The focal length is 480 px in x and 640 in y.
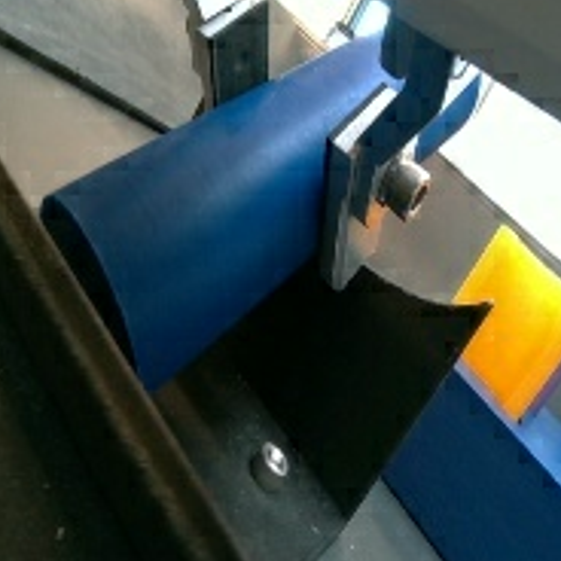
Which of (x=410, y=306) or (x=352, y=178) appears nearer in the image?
(x=352, y=178)

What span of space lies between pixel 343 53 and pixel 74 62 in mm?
231

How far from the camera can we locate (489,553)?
190 mm

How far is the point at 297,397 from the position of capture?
0.163 m

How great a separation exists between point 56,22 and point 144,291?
0.265m

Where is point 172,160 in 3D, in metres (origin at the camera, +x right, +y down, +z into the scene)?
(-0.025, -0.021, 0.108)

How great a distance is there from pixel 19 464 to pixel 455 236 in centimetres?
53.8

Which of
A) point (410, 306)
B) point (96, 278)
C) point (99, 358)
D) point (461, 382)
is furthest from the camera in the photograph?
point (461, 382)

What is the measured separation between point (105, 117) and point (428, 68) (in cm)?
26.5

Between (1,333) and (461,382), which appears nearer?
(1,333)

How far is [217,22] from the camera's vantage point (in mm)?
126

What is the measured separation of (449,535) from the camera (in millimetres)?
197

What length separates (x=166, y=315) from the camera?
100 mm

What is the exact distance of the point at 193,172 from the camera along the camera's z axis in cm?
10.8

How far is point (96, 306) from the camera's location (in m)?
0.098

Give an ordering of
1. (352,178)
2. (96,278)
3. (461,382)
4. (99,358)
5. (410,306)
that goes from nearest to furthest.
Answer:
(99,358) → (96,278) → (352,178) → (410,306) → (461,382)

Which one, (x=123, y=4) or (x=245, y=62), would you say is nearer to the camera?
(x=245, y=62)

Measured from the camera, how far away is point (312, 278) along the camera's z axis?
0.536 feet

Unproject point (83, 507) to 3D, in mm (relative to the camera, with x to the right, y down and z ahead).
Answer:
(-41, 36, 97)

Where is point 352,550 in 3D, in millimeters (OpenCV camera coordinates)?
(24, 68, 159)

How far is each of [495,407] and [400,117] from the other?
0.135 m

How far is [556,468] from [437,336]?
0.103m

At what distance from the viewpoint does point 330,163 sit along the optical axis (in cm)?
11.7
